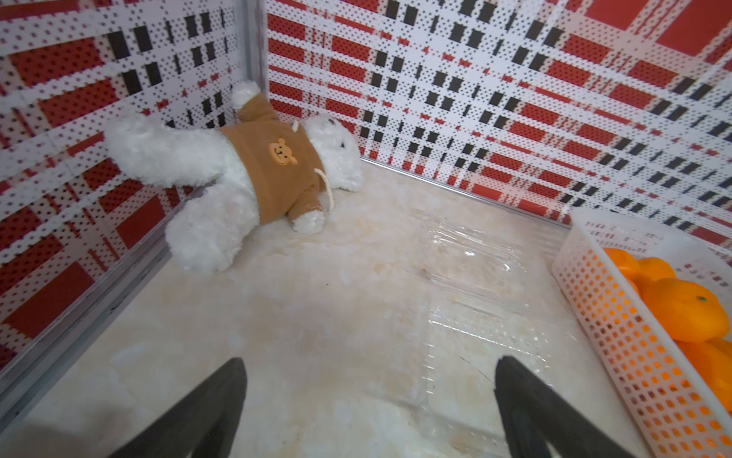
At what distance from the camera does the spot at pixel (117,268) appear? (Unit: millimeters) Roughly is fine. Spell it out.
Three hundred thirteen millimetres
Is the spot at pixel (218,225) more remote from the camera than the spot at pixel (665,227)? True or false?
False
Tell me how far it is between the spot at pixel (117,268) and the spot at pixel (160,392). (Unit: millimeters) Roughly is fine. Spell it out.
One hundred seventy-seven millimetres
